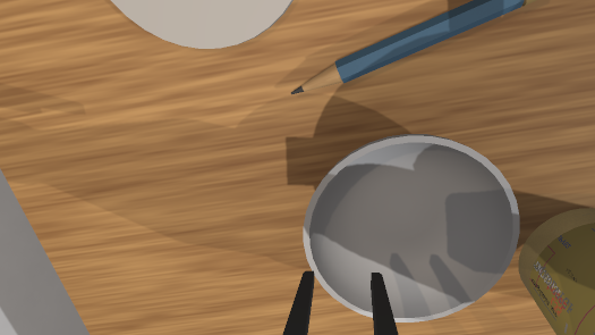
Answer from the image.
vertical aim offset for the pencil at [433, 31], gripper frame: 70 millimetres up
vertical aim offset for the point at [34, 43], gripper frame: 64 millimetres up
the pencil at [433, 31] offset from gripper (L/R): 39 millimetres to the right
the bowl at [411, 226] side relative to gripper (left/right): Right
